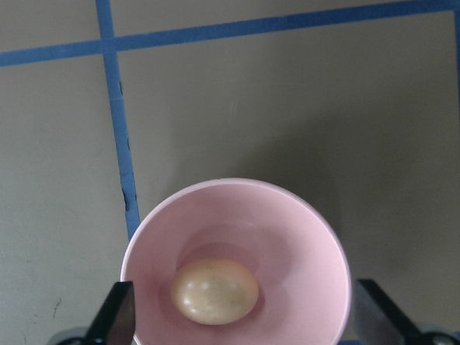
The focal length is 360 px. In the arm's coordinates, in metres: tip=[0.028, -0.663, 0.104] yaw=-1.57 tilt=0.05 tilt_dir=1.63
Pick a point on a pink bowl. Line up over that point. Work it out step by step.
Pink bowl: pixel (246, 221)
Where the gripper would land: (238, 226)
Gap right in the picture ≈ 0.006 m
Gap up in the picture ≈ 0.004 m
Picture right, in the arm's axes = (cos(yaw), sin(yaw)) = (cos(-1.57), sin(-1.57)) = (0.001, -1.000)
Picture up, in the arm's axes = (-sin(yaw), cos(yaw)) = (1.000, 0.001)
Move = gap right × picture right + gap up × picture up = 0.006 × (0.001, -1.000) + 0.004 × (1.000, 0.001) = (0.004, -0.006) m
New position = tip + move = (0.028, -0.663) + (0.004, -0.006) = (0.032, -0.669) m
Distance to move = √(0.004² + (-0.006)²) = 0.007 m
Lined up before the move (within 0.02 m)? 0.007 < 0.02, so yes
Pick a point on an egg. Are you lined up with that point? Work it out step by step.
Egg: pixel (214, 290)
Where the gripper would land: (238, 226)
Gap right in the picture ≈ -0.016 m
Gap up in the picture ≈ -0.034 m
Picture right, in the arm's axes = (cos(yaw), sin(yaw)) = (cos(-1.57), sin(-1.57)) = (0.001, -1.000)
Picture up, in the arm's axes = (-sin(yaw), cos(yaw)) = (1.000, 0.001)
Move = gap right × picture right + gap up × picture up = -0.016 × (0.001, -1.000) + (-0.034) × (1.000, 0.001) = (-0.034, 0.016) m
New position = tip + move = (0.028, -0.663) + (-0.034, 0.016) = (-0.006, -0.647) m
Distance to move = √((-0.034)² + 0.016²) = 0.038 m
Lined up (within 0.02 m)? 0.038 ≥ 0.02, so no
